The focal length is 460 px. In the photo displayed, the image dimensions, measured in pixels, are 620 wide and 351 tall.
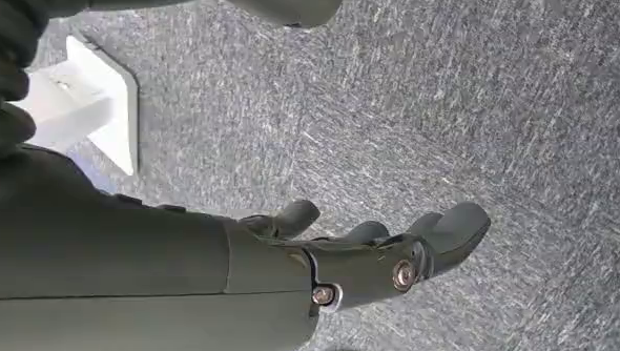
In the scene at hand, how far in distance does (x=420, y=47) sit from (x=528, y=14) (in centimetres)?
16.6

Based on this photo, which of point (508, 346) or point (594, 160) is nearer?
point (594, 160)

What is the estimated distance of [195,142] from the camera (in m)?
1.189

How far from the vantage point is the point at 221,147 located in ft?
3.691

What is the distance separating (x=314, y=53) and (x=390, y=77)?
0.162 m

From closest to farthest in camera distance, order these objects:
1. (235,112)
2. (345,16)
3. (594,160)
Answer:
(594,160)
(345,16)
(235,112)

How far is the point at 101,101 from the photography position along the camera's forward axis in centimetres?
129.5

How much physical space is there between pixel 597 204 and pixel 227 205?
86.3cm

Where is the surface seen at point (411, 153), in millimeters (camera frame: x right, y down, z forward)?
(175, -37, 768)

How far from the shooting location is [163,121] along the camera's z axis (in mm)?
1252

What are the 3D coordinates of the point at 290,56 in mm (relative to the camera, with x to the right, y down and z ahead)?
(-34, -226, 872)

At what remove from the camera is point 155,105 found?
124.8 centimetres

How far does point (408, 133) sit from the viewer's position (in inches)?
29.85

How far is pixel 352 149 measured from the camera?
852 millimetres

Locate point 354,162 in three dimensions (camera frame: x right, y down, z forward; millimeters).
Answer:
(86, -25, 861)

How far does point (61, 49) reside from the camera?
1452 mm

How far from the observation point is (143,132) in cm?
134.5

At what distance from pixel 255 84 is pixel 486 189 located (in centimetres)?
51.6

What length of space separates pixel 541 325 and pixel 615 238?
213 millimetres

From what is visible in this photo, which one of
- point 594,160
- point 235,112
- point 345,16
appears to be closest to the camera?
point 594,160

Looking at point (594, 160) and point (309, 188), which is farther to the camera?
point (309, 188)

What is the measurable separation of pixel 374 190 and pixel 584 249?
1.216ft

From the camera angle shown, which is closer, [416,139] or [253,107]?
[416,139]
